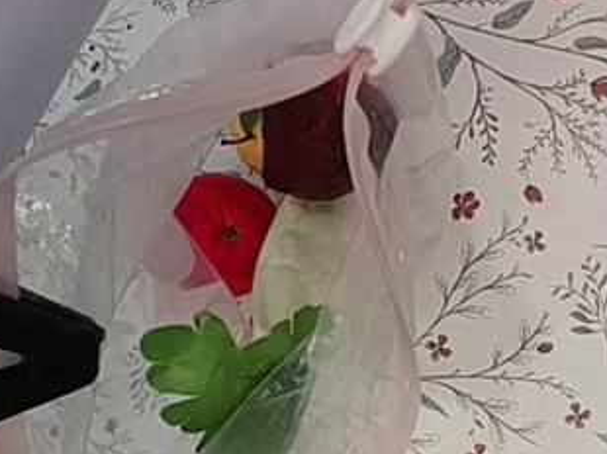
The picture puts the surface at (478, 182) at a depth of 14.5 inches.
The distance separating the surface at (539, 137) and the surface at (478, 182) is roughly 1.7 inches.
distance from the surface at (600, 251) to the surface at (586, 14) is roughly 5.6 inches
